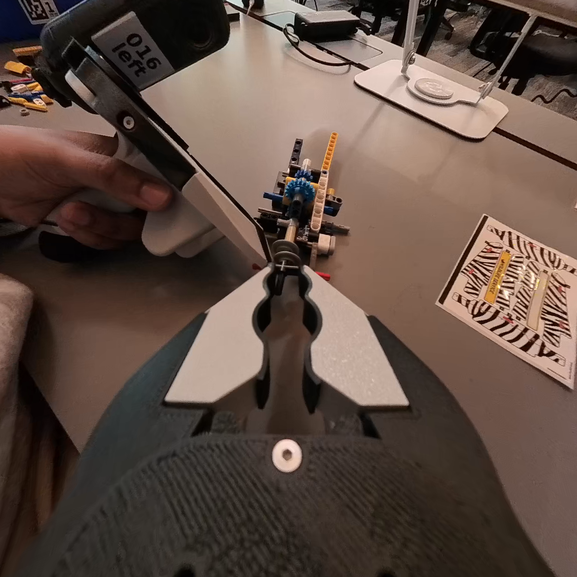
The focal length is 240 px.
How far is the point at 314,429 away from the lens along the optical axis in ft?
0.486

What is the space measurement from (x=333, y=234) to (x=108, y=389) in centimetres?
20.5

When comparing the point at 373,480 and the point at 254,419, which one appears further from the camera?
the point at 254,419

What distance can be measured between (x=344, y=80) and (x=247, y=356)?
0.498m

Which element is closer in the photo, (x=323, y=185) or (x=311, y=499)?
(x=311, y=499)

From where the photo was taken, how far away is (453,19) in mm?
3135

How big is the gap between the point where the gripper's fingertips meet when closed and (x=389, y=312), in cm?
9.7

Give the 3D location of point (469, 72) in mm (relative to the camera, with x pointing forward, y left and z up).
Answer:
(2362, -1770, 2107)

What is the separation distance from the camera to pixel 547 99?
2.286 m

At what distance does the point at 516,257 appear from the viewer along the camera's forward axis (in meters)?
0.238

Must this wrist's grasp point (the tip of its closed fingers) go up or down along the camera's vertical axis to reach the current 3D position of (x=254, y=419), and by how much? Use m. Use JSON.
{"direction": "down", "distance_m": 0.094}

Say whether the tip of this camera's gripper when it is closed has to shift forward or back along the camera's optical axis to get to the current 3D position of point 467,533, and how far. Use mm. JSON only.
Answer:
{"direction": "back", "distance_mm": 112}

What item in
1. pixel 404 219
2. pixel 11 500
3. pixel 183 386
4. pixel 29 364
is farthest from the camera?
pixel 404 219

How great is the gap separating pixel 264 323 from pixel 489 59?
7.989ft

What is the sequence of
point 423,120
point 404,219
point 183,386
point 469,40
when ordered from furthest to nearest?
point 469,40, point 423,120, point 404,219, point 183,386

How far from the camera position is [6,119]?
0.855 ft

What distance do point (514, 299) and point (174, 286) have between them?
0.287m

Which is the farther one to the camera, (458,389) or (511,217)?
(511,217)

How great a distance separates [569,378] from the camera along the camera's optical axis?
0.586 feet

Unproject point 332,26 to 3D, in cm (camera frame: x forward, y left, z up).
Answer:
(47.9, -8.8, 51.9)

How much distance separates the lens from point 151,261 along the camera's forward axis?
0.637ft

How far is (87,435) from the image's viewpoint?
0.134 metres

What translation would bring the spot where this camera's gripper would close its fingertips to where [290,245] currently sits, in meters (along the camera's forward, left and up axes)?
(0.006, -0.001, 0.014)

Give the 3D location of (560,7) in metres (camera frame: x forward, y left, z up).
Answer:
(0.231, -0.260, 0.267)

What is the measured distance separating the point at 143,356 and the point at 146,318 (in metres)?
0.027

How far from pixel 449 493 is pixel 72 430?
17.8 centimetres

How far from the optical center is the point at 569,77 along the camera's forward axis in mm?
2655
